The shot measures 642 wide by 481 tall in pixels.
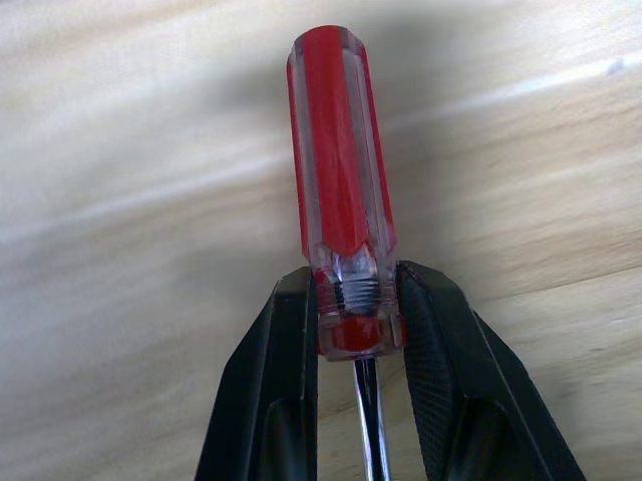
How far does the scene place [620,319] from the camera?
9.9 centimetres

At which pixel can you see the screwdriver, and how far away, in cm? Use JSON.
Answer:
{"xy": [341, 170], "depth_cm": 9.2}

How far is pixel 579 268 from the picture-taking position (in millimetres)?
103

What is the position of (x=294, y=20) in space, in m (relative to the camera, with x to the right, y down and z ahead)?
(-0.007, -0.075, 0.128)

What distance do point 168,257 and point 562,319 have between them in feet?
0.365

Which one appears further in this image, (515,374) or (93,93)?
(93,93)

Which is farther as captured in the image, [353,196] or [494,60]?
[494,60]

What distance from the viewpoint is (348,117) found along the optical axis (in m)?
0.094

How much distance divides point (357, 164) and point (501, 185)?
0.045 m

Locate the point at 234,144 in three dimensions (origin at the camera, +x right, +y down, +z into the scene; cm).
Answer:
(-2.5, -3.2, 12.1)

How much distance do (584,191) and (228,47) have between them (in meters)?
0.117

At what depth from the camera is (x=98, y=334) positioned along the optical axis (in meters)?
0.116

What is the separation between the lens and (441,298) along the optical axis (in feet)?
0.248

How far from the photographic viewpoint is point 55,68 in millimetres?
137

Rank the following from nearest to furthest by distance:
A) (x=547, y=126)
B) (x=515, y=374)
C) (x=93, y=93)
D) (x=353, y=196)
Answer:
(x=515, y=374)
(x=353, y=196)
(x=547, y=126)
(x=93, y=93)

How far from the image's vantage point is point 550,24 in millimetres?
118

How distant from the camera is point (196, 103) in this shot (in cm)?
12.5
